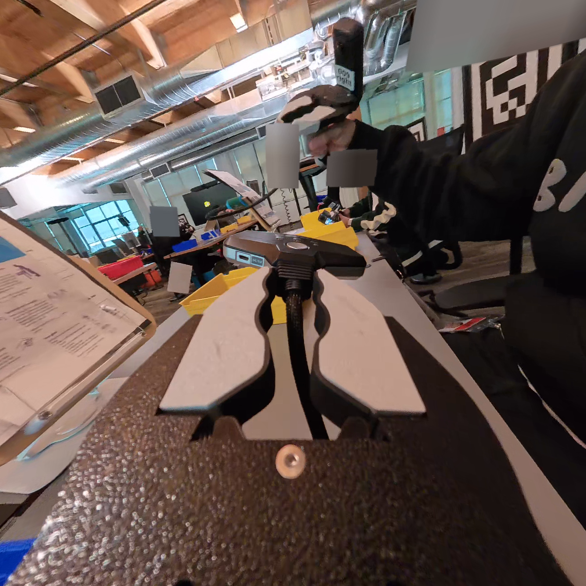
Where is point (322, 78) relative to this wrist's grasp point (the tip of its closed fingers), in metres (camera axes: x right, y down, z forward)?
(0.513, -3.758, 4.184)

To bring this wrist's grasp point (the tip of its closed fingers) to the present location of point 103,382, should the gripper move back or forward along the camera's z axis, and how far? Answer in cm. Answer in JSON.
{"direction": "forward", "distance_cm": 42.1}

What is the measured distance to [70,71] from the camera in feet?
11.016

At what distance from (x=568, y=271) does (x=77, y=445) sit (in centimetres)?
71.8

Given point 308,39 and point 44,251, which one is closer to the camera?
point 44,251

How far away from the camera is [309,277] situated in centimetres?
14.1

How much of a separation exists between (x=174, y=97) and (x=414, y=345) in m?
4.485

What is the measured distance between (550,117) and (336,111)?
0.903ft

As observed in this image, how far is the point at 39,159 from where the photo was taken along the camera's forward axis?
12.819 feet

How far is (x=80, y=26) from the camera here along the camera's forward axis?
291.4cm

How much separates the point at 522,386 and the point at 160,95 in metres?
4.467

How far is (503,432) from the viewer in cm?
23.8

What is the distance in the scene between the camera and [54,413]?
0.319 meters

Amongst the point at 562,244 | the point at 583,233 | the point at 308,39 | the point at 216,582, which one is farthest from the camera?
the point at 308,39

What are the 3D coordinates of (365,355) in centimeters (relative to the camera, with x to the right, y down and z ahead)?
(2.3, 2.0, 7.7)

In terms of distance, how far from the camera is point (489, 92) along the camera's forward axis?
1.904 ft

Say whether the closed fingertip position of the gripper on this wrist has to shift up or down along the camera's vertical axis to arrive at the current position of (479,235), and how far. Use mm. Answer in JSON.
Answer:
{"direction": "up", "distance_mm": 95}

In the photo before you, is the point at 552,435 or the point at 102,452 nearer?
the point at 102,452

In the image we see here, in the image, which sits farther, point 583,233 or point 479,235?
point 479,235

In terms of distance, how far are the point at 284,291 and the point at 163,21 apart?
4976 millimetres

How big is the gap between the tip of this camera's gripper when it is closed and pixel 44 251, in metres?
0.571

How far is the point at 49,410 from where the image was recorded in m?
0.317

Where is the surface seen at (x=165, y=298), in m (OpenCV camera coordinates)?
(-2.154, 0.100, 4.145)

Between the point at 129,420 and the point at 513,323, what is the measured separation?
1.445 ft

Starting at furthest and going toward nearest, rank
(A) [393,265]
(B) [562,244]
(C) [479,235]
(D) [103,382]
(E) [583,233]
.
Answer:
1. (A) [393,265]
2. (D) [103,382]
3. (C) [479,235]
4. (B) [562,244]
5. (E) [583,233]

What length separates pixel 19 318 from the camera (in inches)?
14.50

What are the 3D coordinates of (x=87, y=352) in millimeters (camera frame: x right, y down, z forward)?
(-335, 97, 400)
